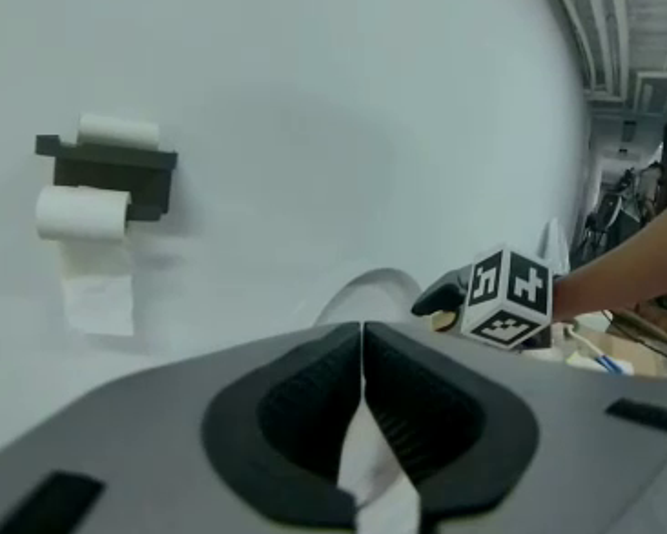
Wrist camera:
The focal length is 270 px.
Measured in 3D, the distance from the surface at x=163, y=232 to the surface at x=542, y=102 is 184 centimetres.
The direct distance between the surface at x=339, y=203 and the surface at x=605, y=150 works out to 480 centimetres.
When the surface at x=339, y=203 and the surface at x=177, y=312 are compared by camera distance, the farther is the surface at x=339, y=203.
The surface at x=163, y=232 is farther from the camera than the surface at x=121, y=215 by 12 centimetres.
